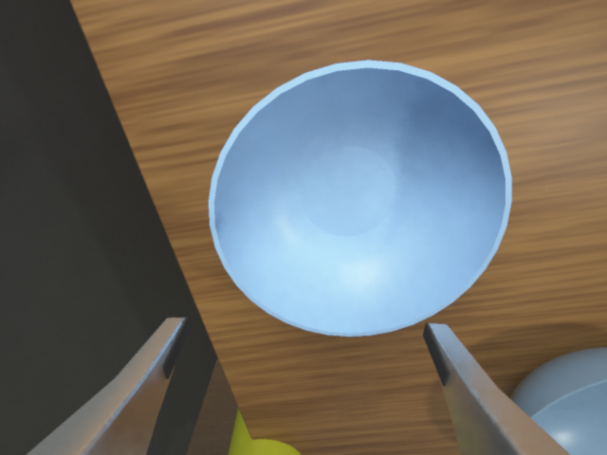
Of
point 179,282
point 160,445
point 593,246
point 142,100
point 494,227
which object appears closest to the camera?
point 494,227

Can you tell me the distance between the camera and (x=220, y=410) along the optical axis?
171.1cm

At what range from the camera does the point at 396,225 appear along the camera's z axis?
0.237 m

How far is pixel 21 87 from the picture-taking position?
14.03 inches

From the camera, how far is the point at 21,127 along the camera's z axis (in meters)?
0.349

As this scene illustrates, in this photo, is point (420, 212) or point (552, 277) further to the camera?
point (552, 277)

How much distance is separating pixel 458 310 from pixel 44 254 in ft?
1.375

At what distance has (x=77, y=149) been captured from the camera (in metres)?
0.423

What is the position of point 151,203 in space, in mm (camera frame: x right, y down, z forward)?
(-267, -42, 576)

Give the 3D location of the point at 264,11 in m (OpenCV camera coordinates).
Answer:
(-0.022, -0.122, 0.186)

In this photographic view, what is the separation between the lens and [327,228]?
0.242 meters

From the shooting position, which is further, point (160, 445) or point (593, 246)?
point (160, 445)

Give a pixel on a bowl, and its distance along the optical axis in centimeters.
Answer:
(359, 198), 23.0 centimeters

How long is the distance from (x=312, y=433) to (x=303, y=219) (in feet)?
0.854

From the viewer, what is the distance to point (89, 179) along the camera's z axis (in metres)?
0.437

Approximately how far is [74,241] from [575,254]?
0.506m

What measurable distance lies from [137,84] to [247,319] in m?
0.197

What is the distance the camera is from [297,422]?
0.350 meters
